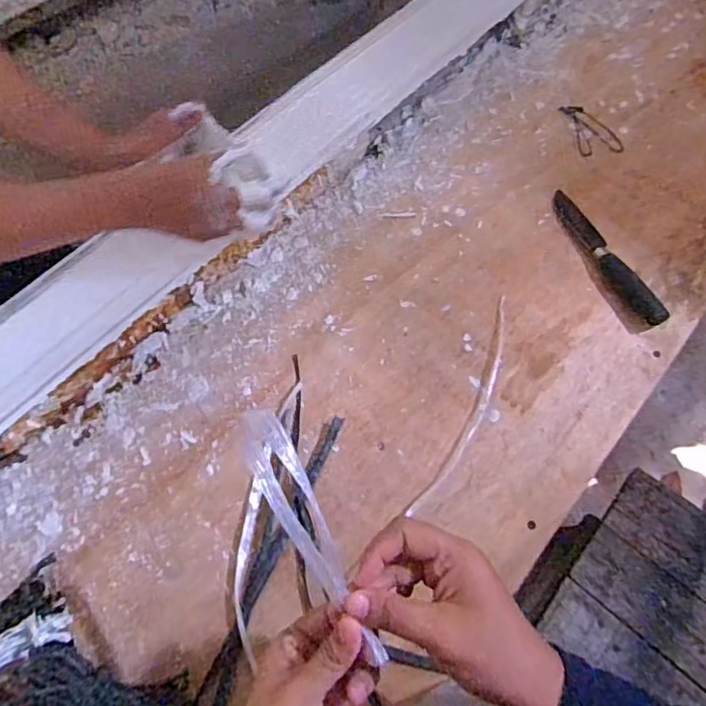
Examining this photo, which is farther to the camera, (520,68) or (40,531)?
(520,68)

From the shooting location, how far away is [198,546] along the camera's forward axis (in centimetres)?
57.7

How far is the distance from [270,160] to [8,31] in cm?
176.8

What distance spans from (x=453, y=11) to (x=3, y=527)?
875 millimetres

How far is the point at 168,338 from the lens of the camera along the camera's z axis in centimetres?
66.5

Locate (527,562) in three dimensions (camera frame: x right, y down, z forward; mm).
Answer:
(156, 178, 551)

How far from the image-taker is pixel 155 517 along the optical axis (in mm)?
590

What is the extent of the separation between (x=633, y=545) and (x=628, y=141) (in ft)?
1.740

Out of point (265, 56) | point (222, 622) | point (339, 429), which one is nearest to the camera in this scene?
point (222, 622)

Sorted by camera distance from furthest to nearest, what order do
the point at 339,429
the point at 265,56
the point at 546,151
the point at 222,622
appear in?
the point at 265,56 > the point at 546,151 > the point at 339,429 > the point at 222,622

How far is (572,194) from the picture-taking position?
71.9 centimetres

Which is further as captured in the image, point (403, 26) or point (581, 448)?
point (403, 26)

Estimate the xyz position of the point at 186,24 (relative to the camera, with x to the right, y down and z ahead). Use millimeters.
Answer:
(-660, -1317, 2142)

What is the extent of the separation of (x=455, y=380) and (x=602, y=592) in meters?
0.363

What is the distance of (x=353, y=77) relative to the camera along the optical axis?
0.741m

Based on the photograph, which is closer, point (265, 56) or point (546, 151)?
point (546, 151)

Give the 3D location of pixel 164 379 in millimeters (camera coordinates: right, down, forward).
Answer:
(-204, 21, 648)

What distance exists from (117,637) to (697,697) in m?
0.630

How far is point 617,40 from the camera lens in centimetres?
82.1

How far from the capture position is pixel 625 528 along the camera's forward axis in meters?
0.804

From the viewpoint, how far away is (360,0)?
2156mm

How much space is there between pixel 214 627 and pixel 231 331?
28.5 cm

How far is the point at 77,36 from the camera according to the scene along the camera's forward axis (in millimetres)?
2009
